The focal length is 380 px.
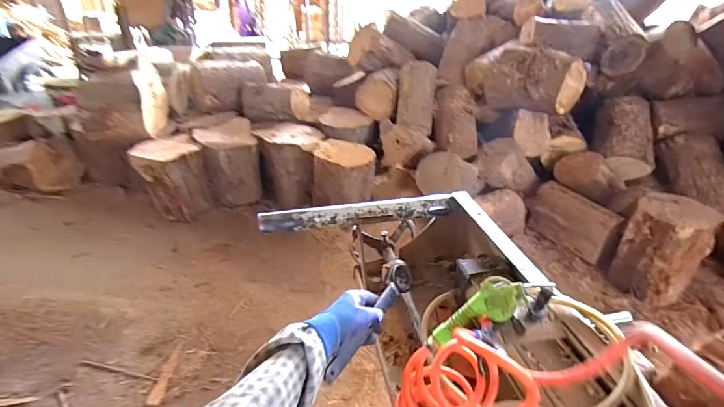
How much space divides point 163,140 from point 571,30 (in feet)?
8.664

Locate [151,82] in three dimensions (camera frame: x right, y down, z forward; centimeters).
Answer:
(-133.1, -76.7, 247.1)

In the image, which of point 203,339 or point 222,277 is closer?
point 203,339

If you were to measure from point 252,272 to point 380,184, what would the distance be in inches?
41.16

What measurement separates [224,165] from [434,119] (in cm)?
152.2

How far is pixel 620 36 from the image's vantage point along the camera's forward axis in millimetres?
2344

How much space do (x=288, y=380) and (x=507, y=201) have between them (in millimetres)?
2338

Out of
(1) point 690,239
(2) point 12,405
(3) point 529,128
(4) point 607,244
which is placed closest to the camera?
(2) point 12,405

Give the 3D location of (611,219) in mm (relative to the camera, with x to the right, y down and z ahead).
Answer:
(1519, 98, 2321)

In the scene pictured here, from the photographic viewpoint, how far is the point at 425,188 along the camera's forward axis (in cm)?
249.0

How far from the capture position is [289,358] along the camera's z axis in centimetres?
47.3

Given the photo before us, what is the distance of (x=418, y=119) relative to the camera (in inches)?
109.39

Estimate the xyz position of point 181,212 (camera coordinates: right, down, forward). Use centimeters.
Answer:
(-121.4, 6.5, 260.6)

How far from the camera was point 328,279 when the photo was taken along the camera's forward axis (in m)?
2.220

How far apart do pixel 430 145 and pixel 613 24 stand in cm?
130.7

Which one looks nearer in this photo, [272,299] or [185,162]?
[272,299]

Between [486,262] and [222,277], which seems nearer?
[486,262]

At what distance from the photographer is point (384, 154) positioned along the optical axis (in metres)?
2.700

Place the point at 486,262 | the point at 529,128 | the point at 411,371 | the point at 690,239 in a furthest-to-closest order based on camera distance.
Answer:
the point at 529,128 > the point at 690,239 > the point at 486,262 > the point at 411,371

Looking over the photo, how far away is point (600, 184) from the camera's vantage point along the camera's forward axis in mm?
2438

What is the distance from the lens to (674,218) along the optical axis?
1945 mm

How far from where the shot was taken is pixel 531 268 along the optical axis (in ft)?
2.161

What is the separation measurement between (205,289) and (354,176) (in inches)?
43.96
